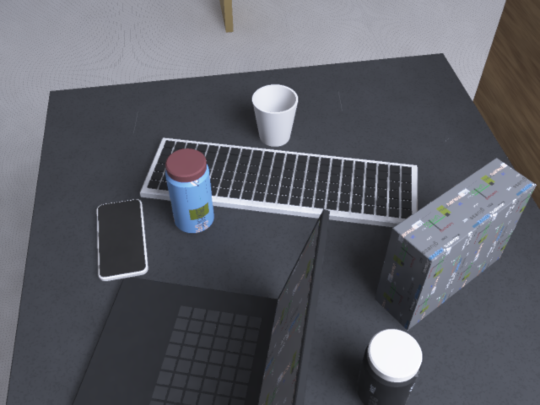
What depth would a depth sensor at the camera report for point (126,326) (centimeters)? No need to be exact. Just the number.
77
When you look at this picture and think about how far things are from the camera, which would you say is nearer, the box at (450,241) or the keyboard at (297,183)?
box
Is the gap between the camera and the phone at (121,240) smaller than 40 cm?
No.
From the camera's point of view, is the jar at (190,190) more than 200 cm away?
No.
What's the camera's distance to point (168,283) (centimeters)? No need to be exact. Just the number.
81
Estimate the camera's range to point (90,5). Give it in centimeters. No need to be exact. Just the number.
268
